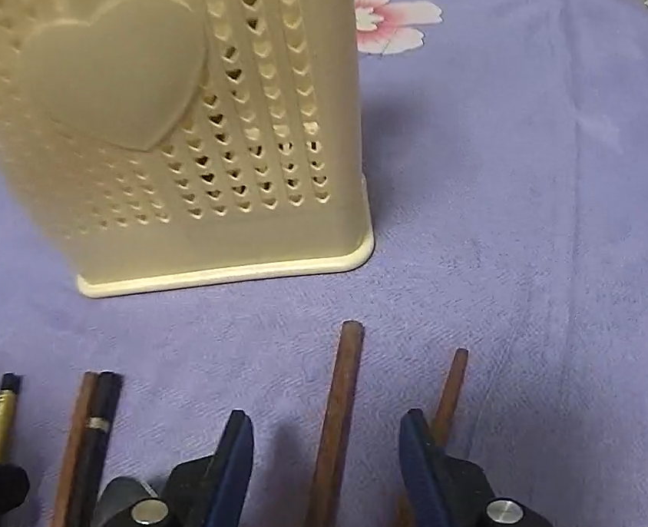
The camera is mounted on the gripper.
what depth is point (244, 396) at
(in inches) roughly 6.1in
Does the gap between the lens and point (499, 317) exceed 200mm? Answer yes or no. no
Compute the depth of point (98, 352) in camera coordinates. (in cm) roughly 17.3cm
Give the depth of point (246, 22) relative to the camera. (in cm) roughly 10.6cm
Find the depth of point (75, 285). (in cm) roughly 19.8cm
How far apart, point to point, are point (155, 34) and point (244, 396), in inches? roughly 4.6in
